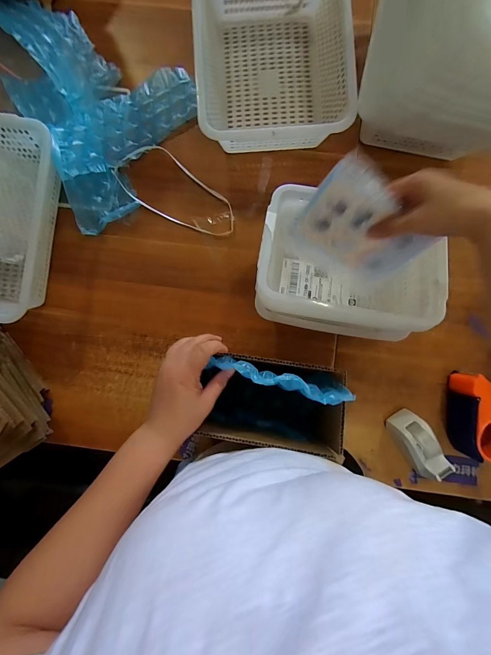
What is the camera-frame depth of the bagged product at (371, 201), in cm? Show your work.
Edges: (321, 182), (397, 271)
Physical size parallel to the image plane ≈ 14.4 cm
Apparent size = √((397 − 321)² + (271 − 182)²) = 117 px
Focal length ≈ 300 px
Depth = focal length × physical size / apparent size = 300 × 14.4 / 117 = 36.9 cm
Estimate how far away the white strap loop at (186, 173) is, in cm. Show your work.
Edges: (128, 155), (227, 236)
Physical size parallel to the image plane ≈ 25.2 cm
Apparent size = √((227 − 128)² + (236 − 155)²) = 128 px
Depth = focal length × physical size / apparent size = 300 × 25.2 / 128 = 59.1 cm
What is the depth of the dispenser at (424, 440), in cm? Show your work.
Edges: (397, 411), (443, 480)
Physical size parallel to the image plane ≈ 14.6 cm
Apparent size = √((443 − 397)² + (480 − 411)²) = 83 px
Depth = focal length × physical size / apparent size = 300 × 14.6 / 83 = 52.8 cm
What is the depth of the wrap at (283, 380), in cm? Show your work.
Edges: (211, 357), (354, 399)
Physical size parallel to the image plane ≈ 18.2 cm
Apparent size = √((354 − 211)² + (399 − 357)²) = 149 px
Depth = focal length × physical size / apparent size = 300 × 18.2 / 149 = 36.6 cm
